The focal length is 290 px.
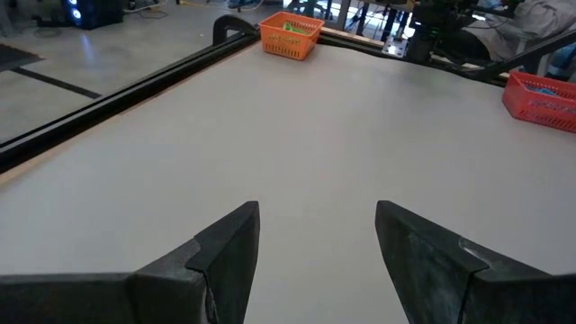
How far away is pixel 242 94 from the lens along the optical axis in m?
0.471

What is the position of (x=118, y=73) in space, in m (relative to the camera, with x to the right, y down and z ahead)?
(-1.318, -0.703, 2.212)

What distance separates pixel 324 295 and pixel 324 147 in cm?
20.4

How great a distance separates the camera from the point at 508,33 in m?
1.782

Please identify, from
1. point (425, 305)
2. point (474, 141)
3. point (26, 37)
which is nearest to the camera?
point (425, 305)

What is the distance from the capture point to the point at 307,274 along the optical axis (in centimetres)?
24.4

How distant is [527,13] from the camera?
169.2 centimetres

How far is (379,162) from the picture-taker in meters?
0.379

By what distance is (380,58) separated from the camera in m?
0.705

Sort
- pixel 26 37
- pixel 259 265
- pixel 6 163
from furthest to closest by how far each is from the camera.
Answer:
pixel 26 37 > pixel 6 163 > pixel 259 265

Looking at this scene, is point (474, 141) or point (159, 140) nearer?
point (159, 140)

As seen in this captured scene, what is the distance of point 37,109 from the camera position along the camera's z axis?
1.722 meters

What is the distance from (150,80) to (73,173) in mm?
196

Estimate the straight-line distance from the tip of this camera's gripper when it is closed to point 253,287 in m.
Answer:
0.148

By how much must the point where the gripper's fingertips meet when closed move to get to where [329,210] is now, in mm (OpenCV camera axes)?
(31, 28, 195)

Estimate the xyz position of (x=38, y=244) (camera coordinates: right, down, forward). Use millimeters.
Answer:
(-201, 63, 230)

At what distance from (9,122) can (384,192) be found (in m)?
2.086

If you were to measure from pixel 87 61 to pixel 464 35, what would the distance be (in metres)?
2.783

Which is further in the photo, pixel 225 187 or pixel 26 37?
pixel 26 37

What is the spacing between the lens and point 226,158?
0.344 meters

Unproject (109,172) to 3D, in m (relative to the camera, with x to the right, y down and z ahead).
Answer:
(-0.188, 0.007, 0.301)

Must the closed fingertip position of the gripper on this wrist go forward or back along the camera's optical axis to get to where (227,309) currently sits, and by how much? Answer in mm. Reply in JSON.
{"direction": "back", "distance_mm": 38}

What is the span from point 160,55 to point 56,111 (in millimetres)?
1092

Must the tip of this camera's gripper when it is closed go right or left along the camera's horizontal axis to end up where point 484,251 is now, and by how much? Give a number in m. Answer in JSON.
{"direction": "right", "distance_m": 0.035}

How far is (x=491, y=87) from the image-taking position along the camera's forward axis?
25.87 inches

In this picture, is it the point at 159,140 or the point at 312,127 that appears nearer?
the point at 159,140

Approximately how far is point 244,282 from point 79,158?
313 millimetres
